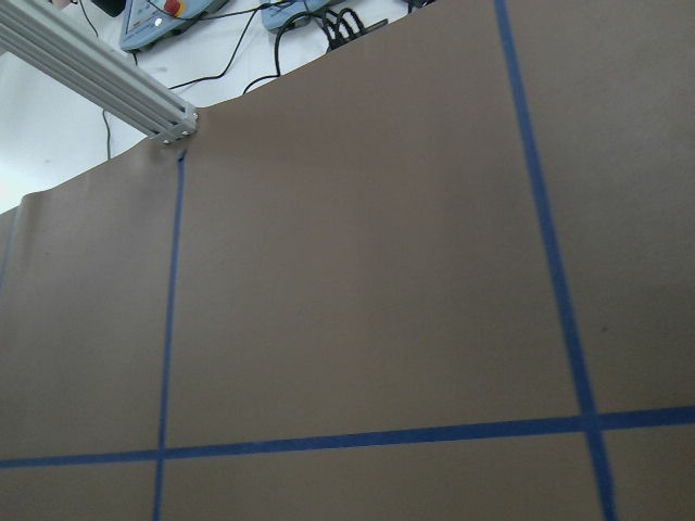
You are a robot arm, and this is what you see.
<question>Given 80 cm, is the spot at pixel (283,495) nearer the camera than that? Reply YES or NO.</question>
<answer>YES</answer>
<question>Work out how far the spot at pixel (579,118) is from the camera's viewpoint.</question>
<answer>36 cm</answer>
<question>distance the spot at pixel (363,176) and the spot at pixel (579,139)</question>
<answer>19 cm</answer>
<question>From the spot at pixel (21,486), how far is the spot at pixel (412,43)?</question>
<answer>75 cm</answer>
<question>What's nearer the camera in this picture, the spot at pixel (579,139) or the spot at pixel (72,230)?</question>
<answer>the spot at pixel (579,139)</answer>
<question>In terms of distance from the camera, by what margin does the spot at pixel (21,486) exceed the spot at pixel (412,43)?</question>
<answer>20 cm</answer>
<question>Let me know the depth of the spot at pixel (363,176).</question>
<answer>47 cm</answer>
